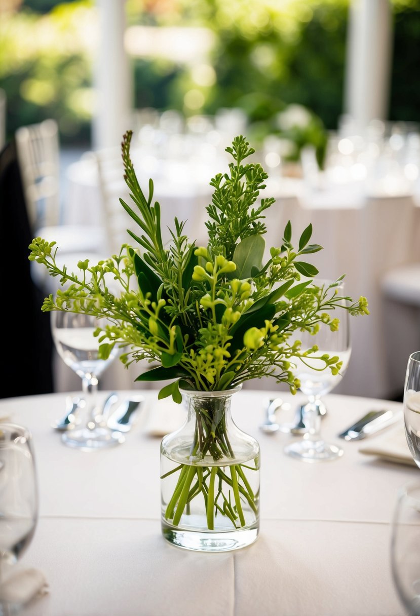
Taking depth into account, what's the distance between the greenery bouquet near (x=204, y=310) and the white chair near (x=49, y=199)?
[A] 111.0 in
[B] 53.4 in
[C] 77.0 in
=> [A] 111.0 in
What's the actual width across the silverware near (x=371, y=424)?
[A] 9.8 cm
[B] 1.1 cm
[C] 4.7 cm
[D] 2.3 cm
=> [D] 2.3 cm
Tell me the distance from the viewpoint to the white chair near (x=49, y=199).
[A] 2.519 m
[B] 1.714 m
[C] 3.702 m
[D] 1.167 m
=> [C] 3.702 m
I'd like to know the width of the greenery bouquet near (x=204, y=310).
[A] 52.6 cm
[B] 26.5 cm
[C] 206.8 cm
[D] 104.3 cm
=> [B] 26.5 cm
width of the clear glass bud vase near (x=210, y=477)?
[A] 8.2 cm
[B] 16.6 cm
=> [A] 8.2 cm
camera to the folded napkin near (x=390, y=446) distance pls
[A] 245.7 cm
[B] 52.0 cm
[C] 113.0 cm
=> [C] 113.0 cm
